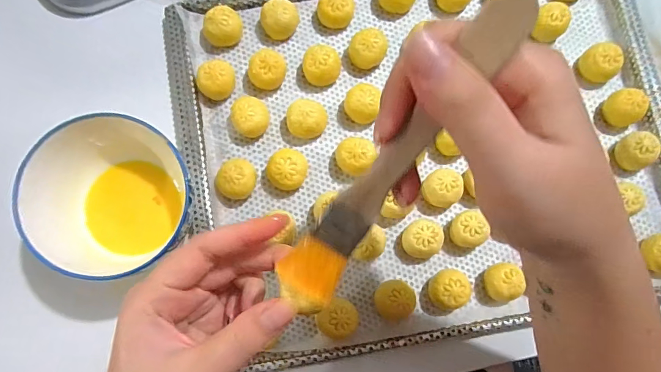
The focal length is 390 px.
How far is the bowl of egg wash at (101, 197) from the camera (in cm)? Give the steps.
Edges: (11, 199), (191, 199)
Physical size ≈ 13.0 cm
Size in the image = 191 - 11 = 180 px
Distance from the camera = focal length · physical size / size in the image = 390 · 13.0 / 180 = 28.2 cm
